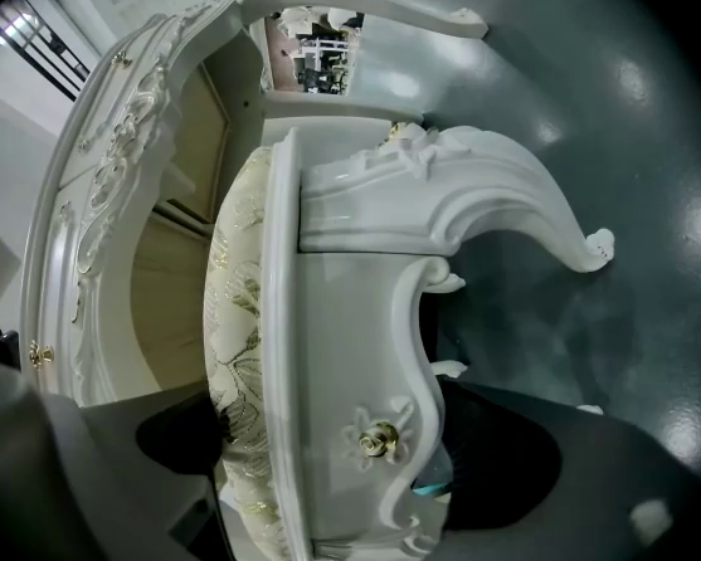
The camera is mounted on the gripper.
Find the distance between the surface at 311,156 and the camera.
Roughly 519 mm.

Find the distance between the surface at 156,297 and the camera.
Roughly 312 mm.

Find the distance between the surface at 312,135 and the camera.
Roughly 518 mm.

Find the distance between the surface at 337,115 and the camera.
Roughly 511 mm.

